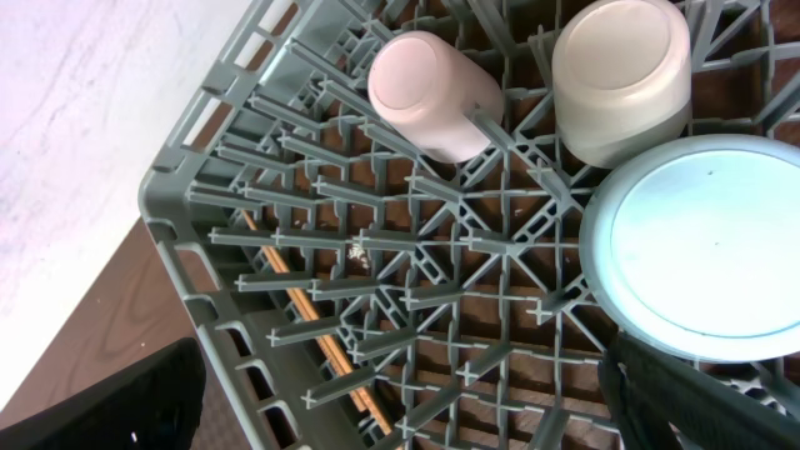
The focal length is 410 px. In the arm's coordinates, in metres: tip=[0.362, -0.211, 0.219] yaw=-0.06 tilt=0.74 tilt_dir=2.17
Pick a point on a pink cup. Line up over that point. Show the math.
Pink cup: at (429, 83)
Going straight down, the gripper lands at: (541, 312)
Offset right in the picture ≈ -0.045 m
Offset up in the picture ≈ 0.134 m
Picture right, in the arm's axes = (cos(yaw), sin(yaw)) = (cos(-0.06), sin(-0.06)) = (0.998, -0.060)
Picture up, in the arm's axes = (-sin(yaw), cos(yaw)) = (0.060, 0.998)
Move = offset right × picture right + offset up × picture up = -0.045 × (0.998, -0.060) + 0.134 × (0.060, 0.998) = (-0.037, 0.136) m
New position = tip + move = (0.362, -0.211) + (-0.037, 0.136) = (0.325, -0.075) m
Distance to move = √((-0.037)² + 0.136²) = 0.141 m
Lined up to begin with (within 0.02 m)? 0.141 ≥ 0.02, so no
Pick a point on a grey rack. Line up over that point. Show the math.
Grey rack: at (373, 189)
Going straight down, the gripper lands at: (541, 312)
Offset right in the picture ≈ -0.145 m
Offset up in the picture ≈ 0.099 m
Picture right, in the arm's axes = (cos(yaw), sin(yaw)) = (cos(-0.06), sin(-0.06)) = (0.998, -0.060)
Picture up, in the arm's axes = (-sin(yaw), cos(yaw)) = (0.060, 0.998)
Move = offset right × picture right + offset up × picture up = -0.145 × (0.998, -0.060) + 0.099 × (0.060, 0.998) = (-0.139, 0.108) m
New position = tip + move = (0.362, -0.211) + (-0.139, 0.108) = (0.223, -0.103) m
Distance to move = √((-0.139)² + 0.108²) = 0.176 m
Lined up to begin with (within 0.02 m)? 0.176 ≥ 0.02, so no
